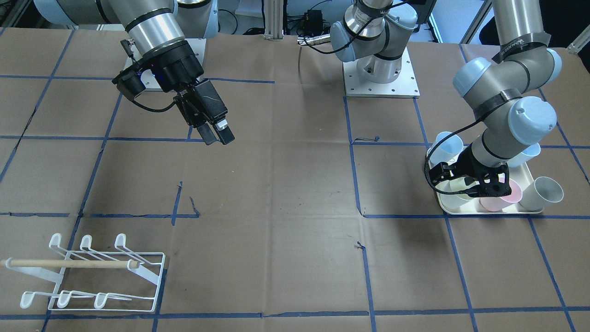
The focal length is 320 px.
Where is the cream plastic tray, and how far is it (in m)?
(517, 210), 0.892 m
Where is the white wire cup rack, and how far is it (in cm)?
(120, 280), 75.7 cm
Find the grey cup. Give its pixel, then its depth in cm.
(544, 191), 88.2 cm
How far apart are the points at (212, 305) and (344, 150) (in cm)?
55.6
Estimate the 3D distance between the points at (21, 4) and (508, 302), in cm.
336.7
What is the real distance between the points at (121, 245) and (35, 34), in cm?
100.6
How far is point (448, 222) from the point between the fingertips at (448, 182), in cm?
11.2
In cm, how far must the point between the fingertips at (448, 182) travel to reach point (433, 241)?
15.9
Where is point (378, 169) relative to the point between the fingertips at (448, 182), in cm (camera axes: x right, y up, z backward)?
-15.9, 3.4, -10.2
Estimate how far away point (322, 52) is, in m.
1.141
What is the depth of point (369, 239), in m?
0.834
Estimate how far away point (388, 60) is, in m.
1.036
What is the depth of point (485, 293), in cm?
78.1
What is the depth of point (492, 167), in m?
0.666
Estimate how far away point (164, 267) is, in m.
0.770
